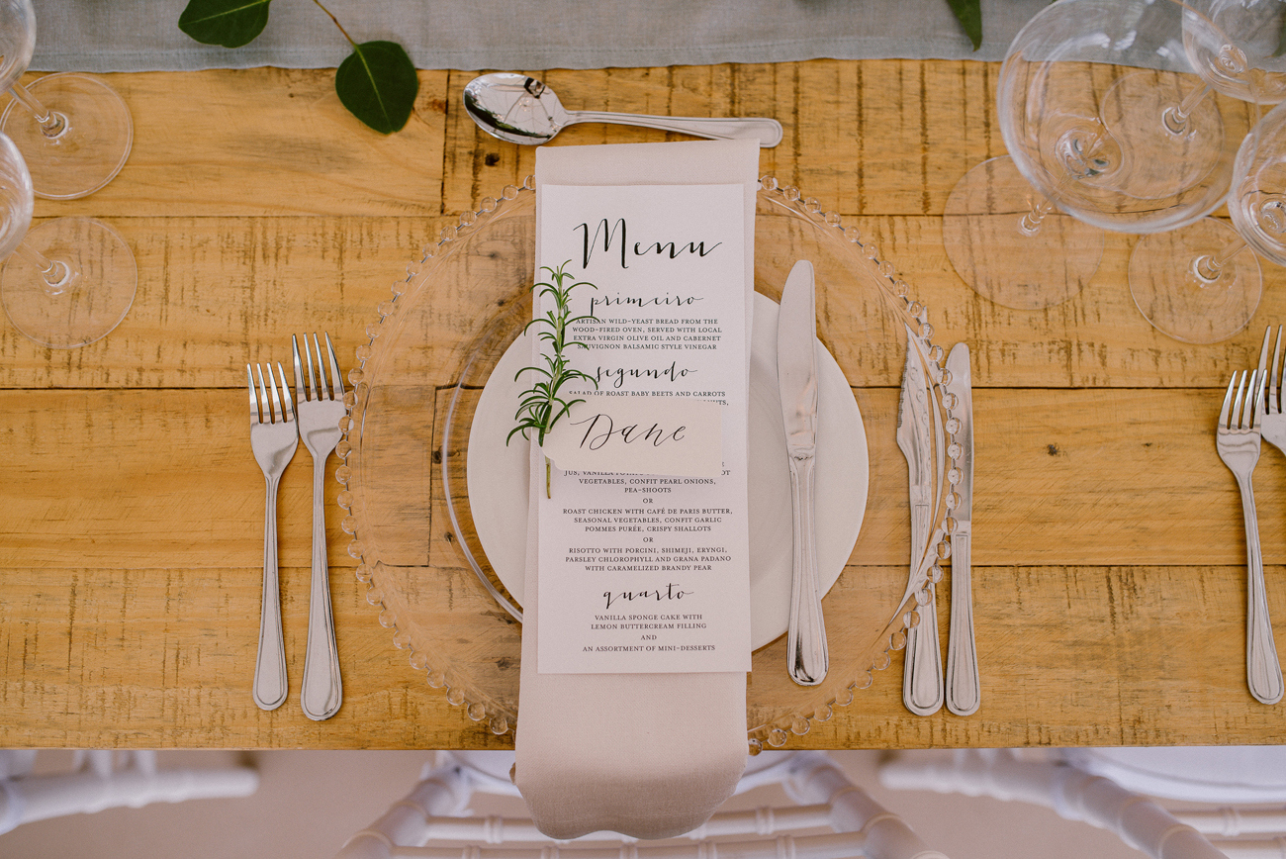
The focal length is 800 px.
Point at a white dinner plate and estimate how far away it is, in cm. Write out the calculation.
Position in the image: (768, 473)
Endpoints: (467, 469), (865, 477)
Apparent span = sqrt((865 - 467)^2 + (477 - 469)^2) = 398 px
Real span: about 20.8 cm
Depth = focal length * real span / apparent span = 800 * 20.8 / 398 = 41.8 cm
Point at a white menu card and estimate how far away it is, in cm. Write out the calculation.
Position in the image: (650, 430)
Endpoints: (646, 670), (650, 188)
Apparent span = sqrt((650 - 646)^2 + (670 - 188)^2) = 482 px
Real span: about 24.4 cm
Depth = focal length * real span / apparent span = 800 * 24.4 / 482 = 40.5 cm
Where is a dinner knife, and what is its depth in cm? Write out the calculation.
Position in the image: (800, 464)
Endpoints: (796, 264), (808, 684)
Apparent span = sqrt((808 - 796)^2 + (684 - 264)^2) = 420 px
Real span: about 22.0 cm
Depth = focal length * real span / apparent span = 800 * 22.0 / 420 = 41.9 cm
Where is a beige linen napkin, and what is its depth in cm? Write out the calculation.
Position in the image: (626, 716)
Endpoints: (621, 829), (647, 145)
Apparent span = sqrt((647 - 621)^2 + (829 - 145)^2) = 684 px
Real span: about 33.6 cm
Depth = focal length * real span / apparent span = 800 * 33.6 / 684 = 39.3 cm
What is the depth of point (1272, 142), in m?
0.468
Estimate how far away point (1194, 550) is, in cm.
50.1
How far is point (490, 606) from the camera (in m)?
0.420
